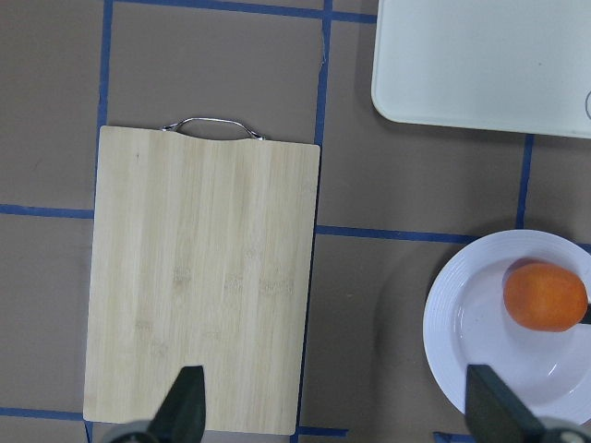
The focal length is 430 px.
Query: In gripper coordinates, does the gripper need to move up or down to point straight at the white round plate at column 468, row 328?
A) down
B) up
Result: A
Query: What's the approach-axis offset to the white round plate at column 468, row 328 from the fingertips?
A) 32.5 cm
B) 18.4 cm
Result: A
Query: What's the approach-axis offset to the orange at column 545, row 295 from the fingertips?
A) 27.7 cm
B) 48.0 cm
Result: A
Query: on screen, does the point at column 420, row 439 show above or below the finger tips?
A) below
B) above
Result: A
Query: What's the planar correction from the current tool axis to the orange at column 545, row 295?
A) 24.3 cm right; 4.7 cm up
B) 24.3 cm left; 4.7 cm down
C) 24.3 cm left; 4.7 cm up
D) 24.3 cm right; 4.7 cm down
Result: D
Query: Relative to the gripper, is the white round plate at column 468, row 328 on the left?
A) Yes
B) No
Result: B
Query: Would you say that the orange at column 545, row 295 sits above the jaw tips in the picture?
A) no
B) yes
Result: B
